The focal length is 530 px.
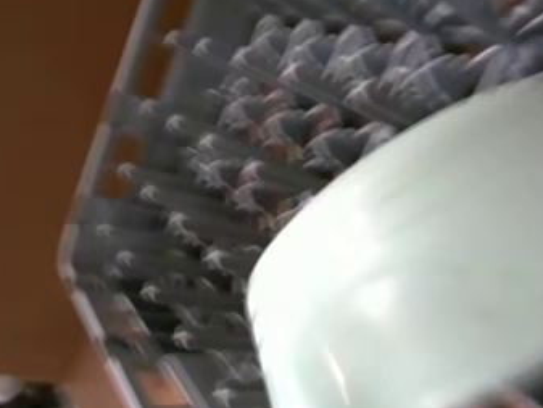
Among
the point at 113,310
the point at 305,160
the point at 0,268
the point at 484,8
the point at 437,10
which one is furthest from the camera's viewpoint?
the point at 0,268

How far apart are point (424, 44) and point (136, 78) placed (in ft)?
0.786

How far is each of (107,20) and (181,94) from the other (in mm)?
166

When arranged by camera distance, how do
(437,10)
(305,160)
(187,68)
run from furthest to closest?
(187,68)
(305,160)
(437,10)

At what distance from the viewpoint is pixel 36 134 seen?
541 mm

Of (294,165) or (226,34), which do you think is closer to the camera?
(294,165)

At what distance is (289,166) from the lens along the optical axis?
0.357 m

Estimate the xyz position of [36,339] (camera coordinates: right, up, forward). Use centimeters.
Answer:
(-29.2, -16.8, 61.7)

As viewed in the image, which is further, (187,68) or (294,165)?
(187,68)

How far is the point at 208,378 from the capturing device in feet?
1.129

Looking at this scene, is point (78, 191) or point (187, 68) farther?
point (78, 191)

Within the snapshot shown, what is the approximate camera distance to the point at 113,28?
543 mm

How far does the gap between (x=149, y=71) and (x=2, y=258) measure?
296mm

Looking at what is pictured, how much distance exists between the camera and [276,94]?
390 millimetres

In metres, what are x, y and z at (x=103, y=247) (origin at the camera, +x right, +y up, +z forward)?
(-0.150, -0.039, 0.454)

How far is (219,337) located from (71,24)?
1.172 ft

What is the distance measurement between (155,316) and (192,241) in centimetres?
6.7

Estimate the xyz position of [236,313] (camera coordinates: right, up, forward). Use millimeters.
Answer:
(-26, -80, 375)

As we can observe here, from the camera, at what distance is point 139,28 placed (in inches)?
16.54

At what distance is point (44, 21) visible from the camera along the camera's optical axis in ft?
1.675

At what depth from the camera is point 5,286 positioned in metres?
0.579

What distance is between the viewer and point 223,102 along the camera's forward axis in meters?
0.445

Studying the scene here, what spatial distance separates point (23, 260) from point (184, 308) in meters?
0.284
